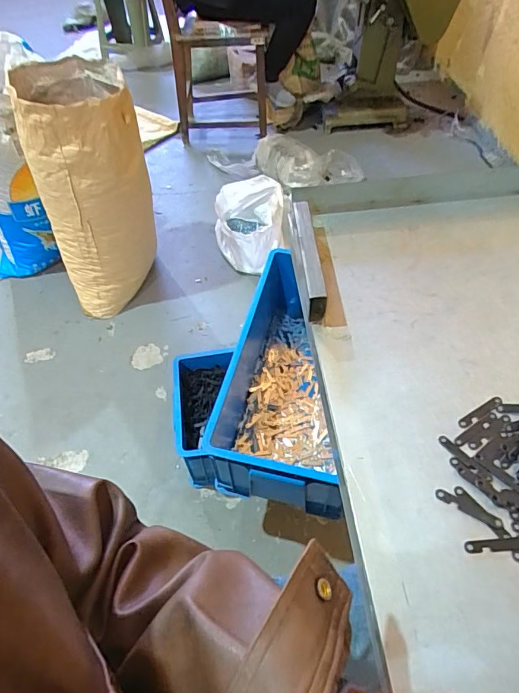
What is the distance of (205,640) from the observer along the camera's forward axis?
0.786ft

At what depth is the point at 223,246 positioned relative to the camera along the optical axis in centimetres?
182.2

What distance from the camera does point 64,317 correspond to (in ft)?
5.395

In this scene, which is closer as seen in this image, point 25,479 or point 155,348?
point 25,479

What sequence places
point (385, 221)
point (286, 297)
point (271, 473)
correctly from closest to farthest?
1. point (385, 221)
2. point (271, 473)
3. point (286, 297)

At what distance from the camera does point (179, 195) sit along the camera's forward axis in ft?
7.142

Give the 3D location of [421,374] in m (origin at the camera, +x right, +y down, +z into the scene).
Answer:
(0.162, 0.028, 0.449)

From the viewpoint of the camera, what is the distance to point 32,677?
0.645 feet

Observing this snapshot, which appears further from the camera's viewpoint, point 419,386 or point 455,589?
point 419,386

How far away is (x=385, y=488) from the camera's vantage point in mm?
379

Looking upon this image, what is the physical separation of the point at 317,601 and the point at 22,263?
1854 mm

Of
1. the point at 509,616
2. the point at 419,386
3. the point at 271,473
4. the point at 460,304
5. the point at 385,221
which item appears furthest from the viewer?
the point at 271,473

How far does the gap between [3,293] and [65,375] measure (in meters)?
0.563

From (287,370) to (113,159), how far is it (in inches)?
30.46

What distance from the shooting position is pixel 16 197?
1.498 metres

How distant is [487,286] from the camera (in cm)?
52.4

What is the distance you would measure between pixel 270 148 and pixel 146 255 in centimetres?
102.8

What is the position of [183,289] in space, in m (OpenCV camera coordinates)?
(-0.305, -0.227, 1.798)

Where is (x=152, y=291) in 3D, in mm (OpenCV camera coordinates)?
(-432, -222, 1812)

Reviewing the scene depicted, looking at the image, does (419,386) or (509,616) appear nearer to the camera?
(509,616)

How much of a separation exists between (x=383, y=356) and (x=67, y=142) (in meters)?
1.105

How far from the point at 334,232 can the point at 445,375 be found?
0.819 feet

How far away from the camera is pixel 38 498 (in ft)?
0.876
